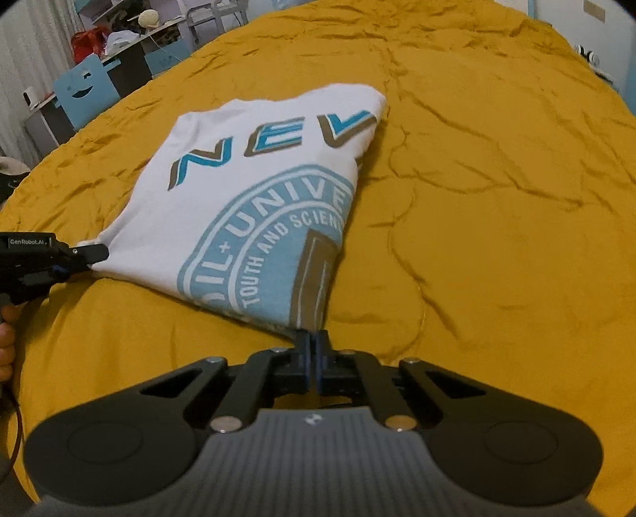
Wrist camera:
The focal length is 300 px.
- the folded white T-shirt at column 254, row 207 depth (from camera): 0.19 metres
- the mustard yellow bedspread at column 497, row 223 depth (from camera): 0.20 metres
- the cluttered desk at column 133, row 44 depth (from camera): 1.39 metres
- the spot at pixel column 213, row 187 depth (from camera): 0.22 metres
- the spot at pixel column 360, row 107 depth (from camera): 0.26 metres
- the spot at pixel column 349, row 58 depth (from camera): 0.52 metres
